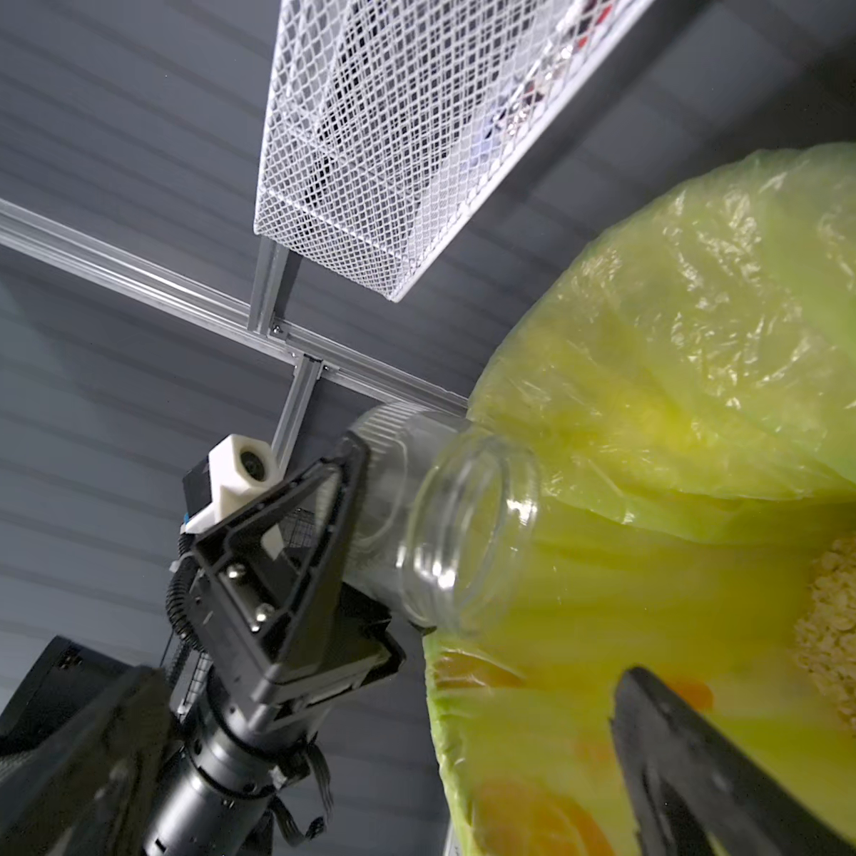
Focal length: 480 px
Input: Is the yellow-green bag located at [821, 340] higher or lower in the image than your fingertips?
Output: higher
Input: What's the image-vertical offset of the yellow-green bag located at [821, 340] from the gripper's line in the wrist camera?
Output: 0.035 m up
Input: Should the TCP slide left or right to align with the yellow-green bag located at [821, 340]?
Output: right
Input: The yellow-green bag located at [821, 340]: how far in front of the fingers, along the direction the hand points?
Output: 0.106 m
